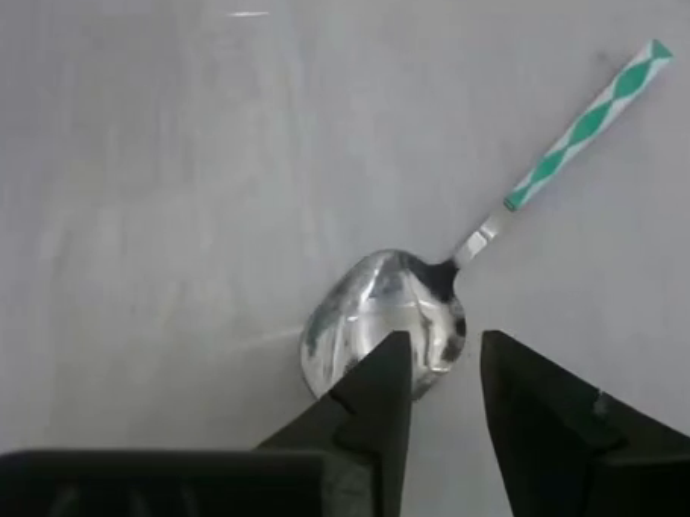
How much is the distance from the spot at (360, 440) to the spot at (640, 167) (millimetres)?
155 millimetres
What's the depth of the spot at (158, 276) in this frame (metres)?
0.129 metres
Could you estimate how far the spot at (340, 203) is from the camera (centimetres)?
14.2 centimetres
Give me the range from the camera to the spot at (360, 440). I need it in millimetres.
60 millimetres
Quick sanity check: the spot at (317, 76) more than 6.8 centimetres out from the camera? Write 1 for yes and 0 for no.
1
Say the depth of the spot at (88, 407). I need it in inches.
4.7 inches
